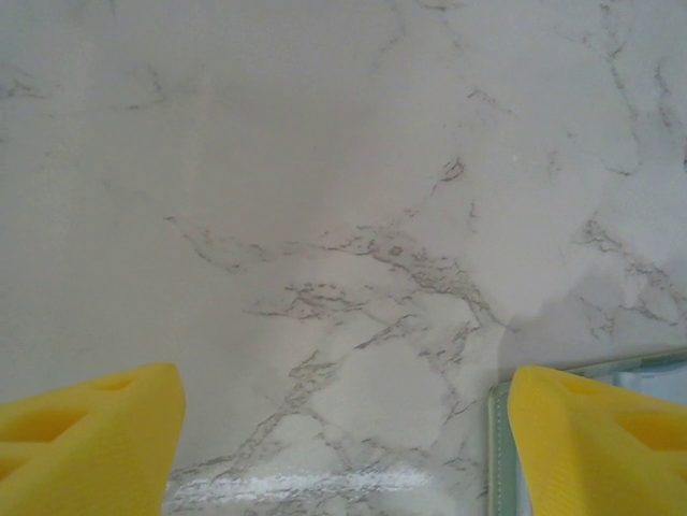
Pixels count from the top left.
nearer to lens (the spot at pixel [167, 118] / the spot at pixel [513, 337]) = the spot at pixel [167, 118]
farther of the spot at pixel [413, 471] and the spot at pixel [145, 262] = the spot at pixel [413, 471]
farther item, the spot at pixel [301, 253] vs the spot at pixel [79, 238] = the spot at pixel [301, 253]
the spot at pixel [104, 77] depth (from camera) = 13.5 cm
